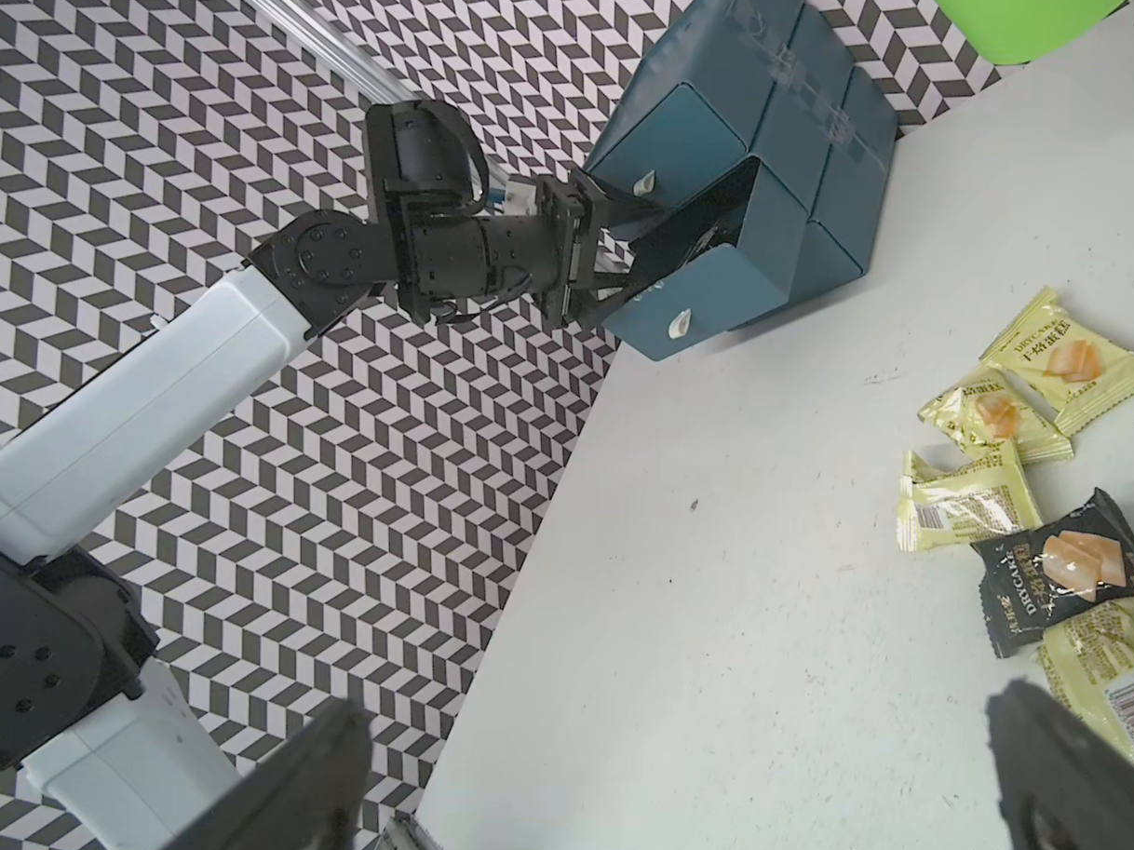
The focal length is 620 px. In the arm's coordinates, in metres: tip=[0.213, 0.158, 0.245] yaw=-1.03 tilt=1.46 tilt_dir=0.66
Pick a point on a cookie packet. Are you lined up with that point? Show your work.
Cookie packet: at (1076, 368)
Where the gripper would land, going straight down: below the picture
Error right in the picture ≈ 0.082 m
Error up in the picture ≈ 0.213 m
Picture right, in the arm's axes = (cos(yaw), sin(yaw)) = (cos(-1.03), sin(-1.03)) = (0.515, -0.857)
Picture up, in the arm's axes = (-sin(yaw), cos(yaw)) = (0.857, 0.515)
Move = error right × picture right + error up × picture up = 0.082 × (0.515, -0.857) + 0.213 × (0.857, 0.515) = (0.225, 0.039) m
Target = tip + move = (0.213, 0.158) + (0.225, 0.039) = (0.438, 0.197) m
Length of the move = √(0.225² + 0.039²) = 0.228 m
Lined up (within 0.02 m)? 0.228 ≥ 0.02, so no
